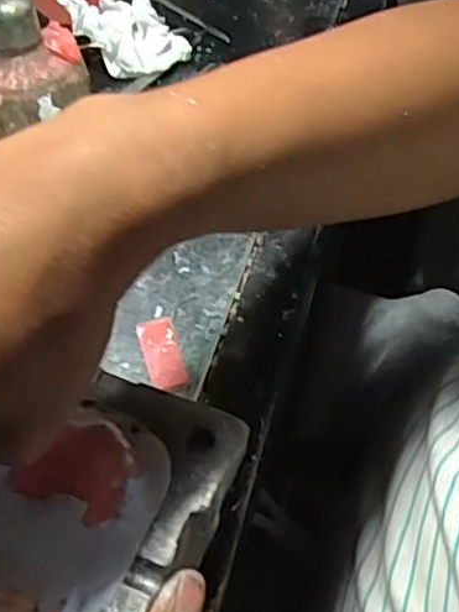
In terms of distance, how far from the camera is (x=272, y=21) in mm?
533

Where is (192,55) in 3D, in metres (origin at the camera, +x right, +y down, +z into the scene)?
(-0.028, -0.184, 0.499)

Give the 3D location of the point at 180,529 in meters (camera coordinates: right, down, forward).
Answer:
(-0.016, 0.077, 0.258)

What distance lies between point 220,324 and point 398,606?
5.87 inches

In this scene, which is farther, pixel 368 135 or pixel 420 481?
pixel 420 481

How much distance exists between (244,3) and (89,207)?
40.6 centimetres

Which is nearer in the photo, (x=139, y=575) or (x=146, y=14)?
(x=139, y=575)

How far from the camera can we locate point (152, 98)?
235 millimetres

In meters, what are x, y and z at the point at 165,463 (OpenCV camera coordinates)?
(-0.023, 0.057, 0.273)

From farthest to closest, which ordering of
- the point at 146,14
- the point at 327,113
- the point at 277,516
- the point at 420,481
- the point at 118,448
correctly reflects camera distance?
the point at 146,14, the point at 277,516, the point at 420,481, the point at 118,448, the point at 327,113

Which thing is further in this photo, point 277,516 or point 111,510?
point 277,516

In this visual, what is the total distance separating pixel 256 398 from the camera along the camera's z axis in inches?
13.31

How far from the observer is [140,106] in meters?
0.226

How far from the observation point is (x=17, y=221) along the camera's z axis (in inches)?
7.85

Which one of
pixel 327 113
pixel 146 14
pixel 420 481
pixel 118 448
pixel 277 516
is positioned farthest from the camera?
pixel 146 14

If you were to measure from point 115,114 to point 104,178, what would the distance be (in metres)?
0.028

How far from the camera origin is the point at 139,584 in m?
0.250

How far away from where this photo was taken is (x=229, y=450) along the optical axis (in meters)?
0.275

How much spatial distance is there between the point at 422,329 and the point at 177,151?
1.195 feet

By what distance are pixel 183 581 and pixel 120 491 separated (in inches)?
1.47

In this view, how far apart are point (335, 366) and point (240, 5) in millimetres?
295

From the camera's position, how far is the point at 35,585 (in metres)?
0.257

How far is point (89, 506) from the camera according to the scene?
0.269 metres
